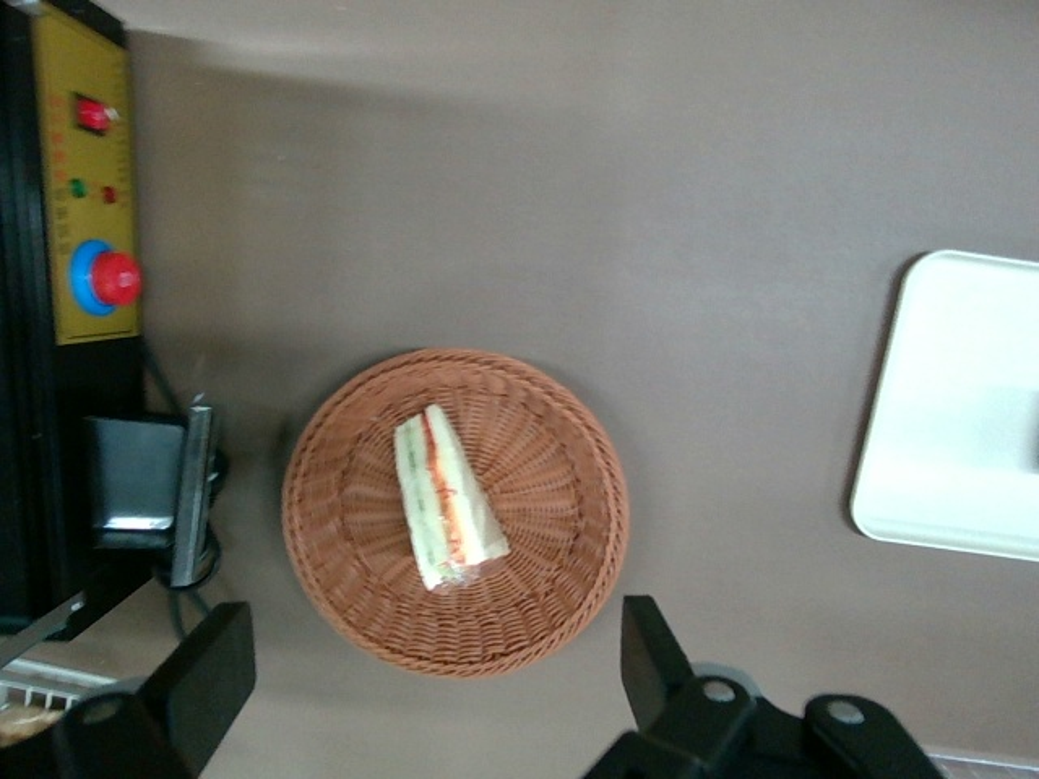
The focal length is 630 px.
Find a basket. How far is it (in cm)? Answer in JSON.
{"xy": [349, 560], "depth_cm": 57.6}
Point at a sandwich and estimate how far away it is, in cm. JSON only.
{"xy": [442, 500], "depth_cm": 48.6}
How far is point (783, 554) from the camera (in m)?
0.59
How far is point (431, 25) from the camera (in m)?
0.51
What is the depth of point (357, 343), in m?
0.56
